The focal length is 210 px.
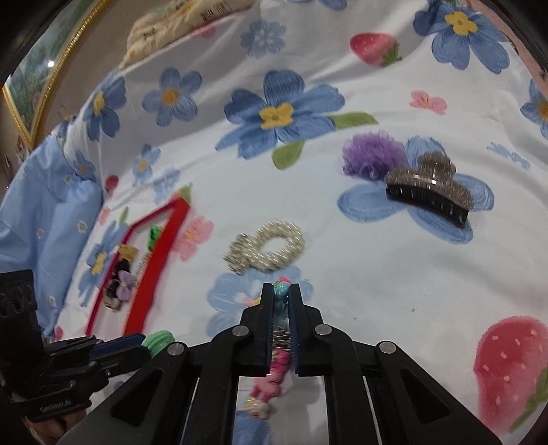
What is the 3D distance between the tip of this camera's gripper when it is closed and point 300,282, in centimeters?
5.5

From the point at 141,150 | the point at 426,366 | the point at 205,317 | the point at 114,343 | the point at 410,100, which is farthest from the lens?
the point at 141,150

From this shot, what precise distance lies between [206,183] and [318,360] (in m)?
0.363

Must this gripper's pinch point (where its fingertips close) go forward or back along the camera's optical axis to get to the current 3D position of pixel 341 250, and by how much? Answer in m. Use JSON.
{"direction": "forward", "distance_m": 0.051}

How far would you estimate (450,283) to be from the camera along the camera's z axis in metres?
0.120

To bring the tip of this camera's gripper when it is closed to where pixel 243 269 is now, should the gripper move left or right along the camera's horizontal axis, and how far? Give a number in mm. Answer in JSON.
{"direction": "left", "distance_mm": 38}

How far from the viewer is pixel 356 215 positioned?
194 mm

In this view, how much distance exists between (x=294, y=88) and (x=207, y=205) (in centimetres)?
32.6

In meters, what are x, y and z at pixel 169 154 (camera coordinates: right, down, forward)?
(-0.299, -0.222, 0.494)

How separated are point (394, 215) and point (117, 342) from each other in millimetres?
266

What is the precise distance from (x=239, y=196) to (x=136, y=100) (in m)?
0.480

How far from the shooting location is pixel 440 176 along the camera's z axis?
0.148 metres

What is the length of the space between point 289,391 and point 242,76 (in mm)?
563

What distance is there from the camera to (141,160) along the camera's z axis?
531mm

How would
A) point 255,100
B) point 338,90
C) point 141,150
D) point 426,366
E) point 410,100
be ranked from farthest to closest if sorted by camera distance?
point 141,150
point 255,100
point 338,90
point 410,100
point 426,366

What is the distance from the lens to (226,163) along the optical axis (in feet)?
1.223

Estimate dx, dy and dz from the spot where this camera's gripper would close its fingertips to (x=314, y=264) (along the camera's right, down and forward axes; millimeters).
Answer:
(31, -10, 56)

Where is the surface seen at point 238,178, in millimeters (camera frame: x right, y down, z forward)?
(-63, -89, 324)

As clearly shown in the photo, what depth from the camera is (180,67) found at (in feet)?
1.188

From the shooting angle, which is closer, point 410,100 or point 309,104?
point 410,100

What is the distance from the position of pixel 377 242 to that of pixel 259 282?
0.116 m

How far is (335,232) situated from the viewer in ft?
0.638

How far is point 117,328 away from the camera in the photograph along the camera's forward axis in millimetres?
252

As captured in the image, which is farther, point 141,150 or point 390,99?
point 141,150

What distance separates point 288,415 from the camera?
10.9 centimetres

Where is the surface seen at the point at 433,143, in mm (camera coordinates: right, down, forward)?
(202, -118, 200)

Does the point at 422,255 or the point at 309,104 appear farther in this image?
the point at 309,104
